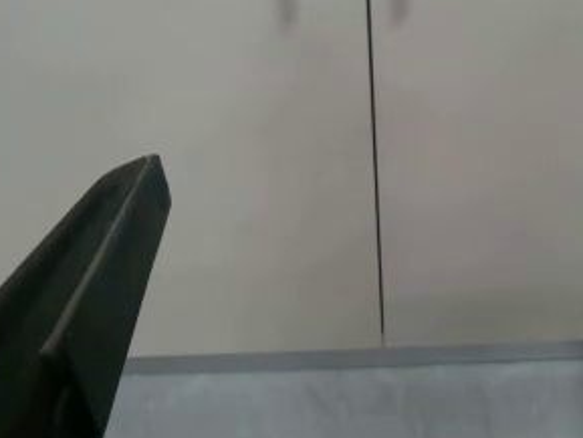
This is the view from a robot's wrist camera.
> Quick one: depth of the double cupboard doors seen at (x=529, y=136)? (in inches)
20.9 in.
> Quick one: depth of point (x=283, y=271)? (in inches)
26.1 in.
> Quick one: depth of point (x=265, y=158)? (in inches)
22.3 in.
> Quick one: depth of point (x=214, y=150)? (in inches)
22.2 in.
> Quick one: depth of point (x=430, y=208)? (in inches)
23.4 in.
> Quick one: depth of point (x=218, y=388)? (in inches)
33.4 in.
